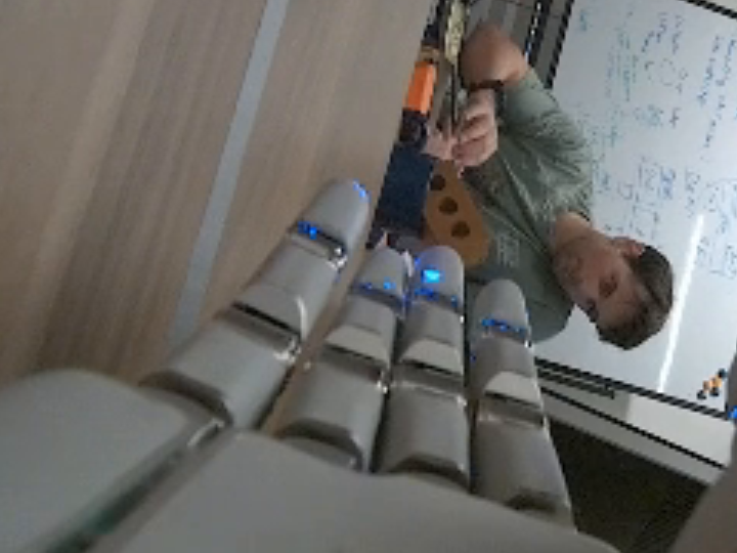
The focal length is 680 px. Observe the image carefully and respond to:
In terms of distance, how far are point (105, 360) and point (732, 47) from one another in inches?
88.16

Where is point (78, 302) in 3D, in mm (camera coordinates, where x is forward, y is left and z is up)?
(209, 71, -7)

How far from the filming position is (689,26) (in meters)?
2.001

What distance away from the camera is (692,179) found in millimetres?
1941

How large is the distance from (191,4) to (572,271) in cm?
120.2

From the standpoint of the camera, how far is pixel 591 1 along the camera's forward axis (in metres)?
2.062

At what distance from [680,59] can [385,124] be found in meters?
1.859

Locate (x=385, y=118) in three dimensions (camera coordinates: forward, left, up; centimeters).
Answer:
(48.8, -1.7, 10.0)

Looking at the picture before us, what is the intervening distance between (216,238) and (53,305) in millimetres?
85

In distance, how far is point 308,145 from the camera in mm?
353

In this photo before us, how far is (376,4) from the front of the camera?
0.404 meters

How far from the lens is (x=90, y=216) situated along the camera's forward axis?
205 mm

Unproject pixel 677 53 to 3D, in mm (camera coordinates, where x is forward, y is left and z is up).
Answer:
(1995, -961, 655)

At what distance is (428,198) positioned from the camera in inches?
27.44

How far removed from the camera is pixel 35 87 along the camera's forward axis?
176 mm

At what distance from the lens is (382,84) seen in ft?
1.513
